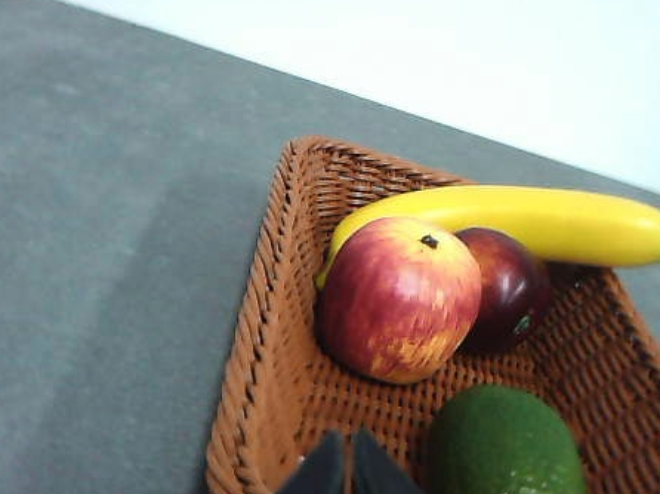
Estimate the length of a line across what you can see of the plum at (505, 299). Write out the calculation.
Actual size ≈ 5.6 cm
Opposite edges: (502, 234), (508, 342)
Size in the image = √((508 - 502)² + (342 - 234)²) = 108 px
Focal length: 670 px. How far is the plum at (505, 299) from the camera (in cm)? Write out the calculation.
Depth = focal length · actual size / size in the image = 670 · 5.6 / 108 = 34.7 cm
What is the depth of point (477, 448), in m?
0.231
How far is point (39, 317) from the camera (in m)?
0.293
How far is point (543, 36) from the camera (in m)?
0.678
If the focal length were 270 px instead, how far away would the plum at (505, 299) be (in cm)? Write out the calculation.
Depth = focal length · actual size / size in the image = 270 · 5.6 / 108 = 14.0 cm
